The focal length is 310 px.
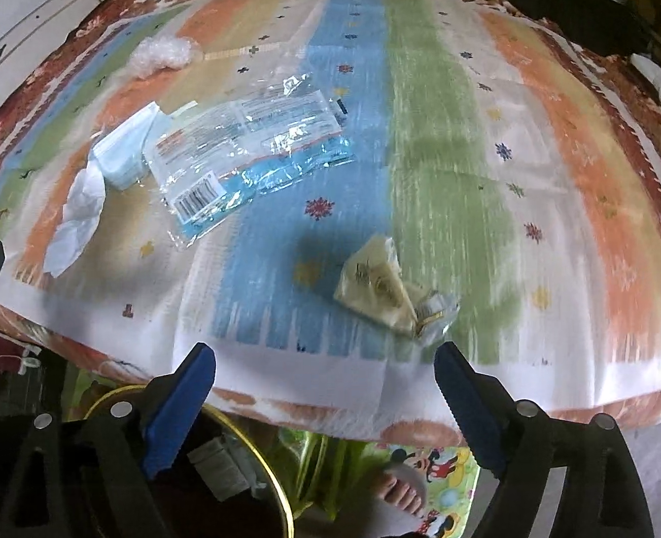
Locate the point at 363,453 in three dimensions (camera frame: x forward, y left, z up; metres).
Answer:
(0.447, -0.056, -0.302)

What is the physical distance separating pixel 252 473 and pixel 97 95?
688 mm

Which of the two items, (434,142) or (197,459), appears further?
(197,459)

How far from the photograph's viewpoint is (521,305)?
21.3 cm

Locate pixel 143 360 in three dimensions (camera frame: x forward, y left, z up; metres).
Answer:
(0.206, 0.147, -0.073)

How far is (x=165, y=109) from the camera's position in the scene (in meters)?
0.332

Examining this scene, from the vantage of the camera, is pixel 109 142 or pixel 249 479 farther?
pixel 249 479

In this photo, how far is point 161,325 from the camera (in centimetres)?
21.1

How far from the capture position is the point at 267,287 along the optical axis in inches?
8.63

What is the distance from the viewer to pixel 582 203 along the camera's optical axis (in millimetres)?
253

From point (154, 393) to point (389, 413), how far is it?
0.164 metres

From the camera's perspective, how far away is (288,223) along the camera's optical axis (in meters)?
0.243

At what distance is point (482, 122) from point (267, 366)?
0.340 metres

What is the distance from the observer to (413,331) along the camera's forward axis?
0.194m

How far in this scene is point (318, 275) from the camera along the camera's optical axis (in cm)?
22.3

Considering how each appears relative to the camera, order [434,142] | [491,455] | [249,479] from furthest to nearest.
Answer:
[249,479] → [434,142] → [491,455]

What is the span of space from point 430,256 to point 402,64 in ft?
0.975

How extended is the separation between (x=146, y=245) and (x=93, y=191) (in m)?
0.093

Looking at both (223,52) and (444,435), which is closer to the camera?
(444,435)

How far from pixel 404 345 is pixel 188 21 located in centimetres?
77.4

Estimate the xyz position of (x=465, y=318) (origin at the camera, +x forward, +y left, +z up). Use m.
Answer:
(0.212, -0.099, -0.037)

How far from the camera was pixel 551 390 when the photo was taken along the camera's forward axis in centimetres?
18.7

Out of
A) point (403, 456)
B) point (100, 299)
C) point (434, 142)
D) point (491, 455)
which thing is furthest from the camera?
point (403, 456)
